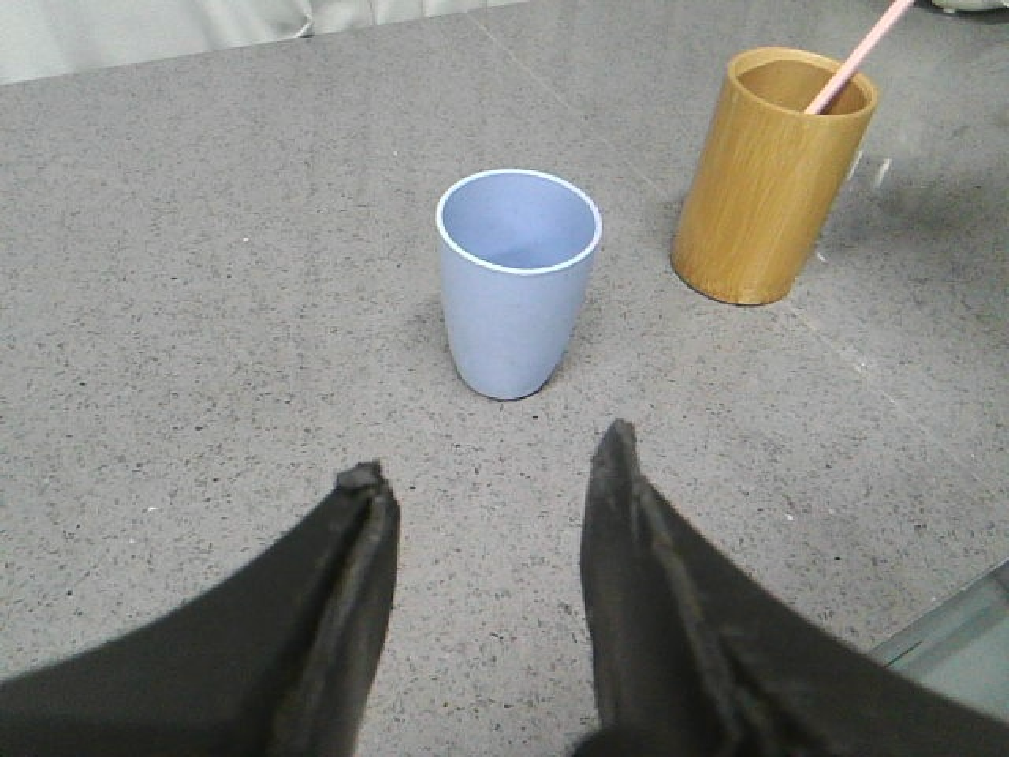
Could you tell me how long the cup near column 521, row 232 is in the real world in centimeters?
~12.0 centimeters.
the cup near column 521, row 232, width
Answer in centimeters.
~6.9 centimeters.
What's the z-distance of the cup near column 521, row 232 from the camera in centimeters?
~41.1 centimeters.
